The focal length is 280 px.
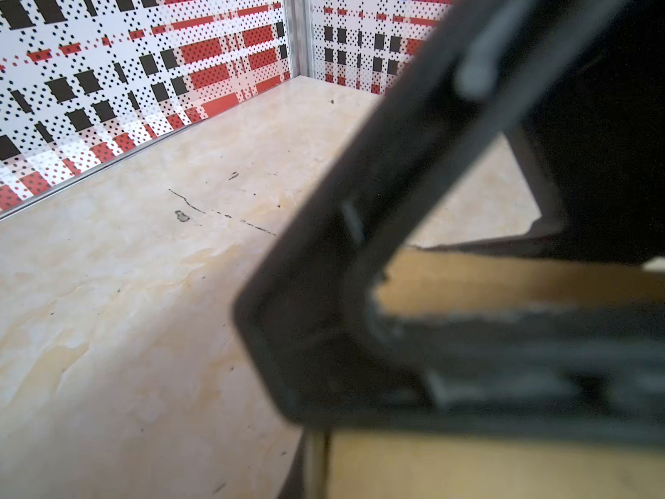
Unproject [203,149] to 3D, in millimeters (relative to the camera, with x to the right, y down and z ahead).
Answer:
(-168, -122, 368)

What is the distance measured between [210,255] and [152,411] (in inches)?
4.59

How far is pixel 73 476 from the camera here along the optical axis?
0.151m

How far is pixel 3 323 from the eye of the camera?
0.688 feet

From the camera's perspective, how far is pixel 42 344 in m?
0.199

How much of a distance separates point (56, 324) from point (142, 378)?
0.088 metres

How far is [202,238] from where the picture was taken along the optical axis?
264 millimetres

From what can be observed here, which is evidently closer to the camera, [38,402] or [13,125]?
[38,402]

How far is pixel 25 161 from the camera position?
0.335 m

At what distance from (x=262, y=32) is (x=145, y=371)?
547 mm

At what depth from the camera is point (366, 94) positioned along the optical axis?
482mm

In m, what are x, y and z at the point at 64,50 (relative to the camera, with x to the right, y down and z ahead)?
(-0.308, -0.214, 0.323)

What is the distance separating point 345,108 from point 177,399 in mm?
418

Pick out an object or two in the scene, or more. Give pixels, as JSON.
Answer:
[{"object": "brown strip", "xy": [493, 281]}]

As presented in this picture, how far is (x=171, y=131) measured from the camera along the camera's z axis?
17.19 inches

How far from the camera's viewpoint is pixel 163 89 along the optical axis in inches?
16.60

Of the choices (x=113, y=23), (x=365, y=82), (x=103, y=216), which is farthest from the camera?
(x=365, y=82)
